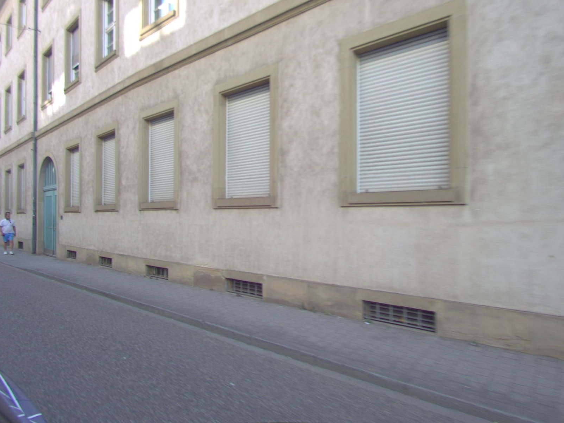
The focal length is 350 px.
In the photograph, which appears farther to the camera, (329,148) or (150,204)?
(150,204)

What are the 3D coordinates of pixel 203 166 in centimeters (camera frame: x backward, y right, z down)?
(-719, -159, -88)

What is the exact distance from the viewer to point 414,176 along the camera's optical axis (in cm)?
469

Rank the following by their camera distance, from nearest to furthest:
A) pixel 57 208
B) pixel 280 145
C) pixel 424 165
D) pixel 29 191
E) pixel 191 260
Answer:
pixel 424 165 < pixel 280 145 < pixel 191 260 < pixel 57 208 < pixel 29 191

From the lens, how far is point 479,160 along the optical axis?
4.04m

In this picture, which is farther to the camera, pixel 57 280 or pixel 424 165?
pixel 57 280

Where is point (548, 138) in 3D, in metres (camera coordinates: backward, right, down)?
(-3.61, 2.76, -0.74)

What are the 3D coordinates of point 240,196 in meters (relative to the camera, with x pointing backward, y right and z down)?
(-6.74, -0.78, -0.28)

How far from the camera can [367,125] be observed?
5.08 meters

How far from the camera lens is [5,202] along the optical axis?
1895 cm

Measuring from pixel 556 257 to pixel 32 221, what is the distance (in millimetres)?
17792

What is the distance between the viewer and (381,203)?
4.78 metres

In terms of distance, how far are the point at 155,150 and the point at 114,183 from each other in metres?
2.08

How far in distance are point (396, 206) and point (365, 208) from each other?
0.46m

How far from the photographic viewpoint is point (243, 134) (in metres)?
6.71

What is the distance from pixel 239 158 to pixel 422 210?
144 inches

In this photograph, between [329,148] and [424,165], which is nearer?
[424,165]

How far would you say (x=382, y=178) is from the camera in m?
4.93

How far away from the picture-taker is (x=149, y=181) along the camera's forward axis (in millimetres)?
8840

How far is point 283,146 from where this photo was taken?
19.2 feet

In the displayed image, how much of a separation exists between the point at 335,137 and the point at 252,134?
75.9 inches

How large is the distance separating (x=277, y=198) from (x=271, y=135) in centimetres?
106

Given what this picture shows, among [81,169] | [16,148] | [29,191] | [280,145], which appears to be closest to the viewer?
[280,145]
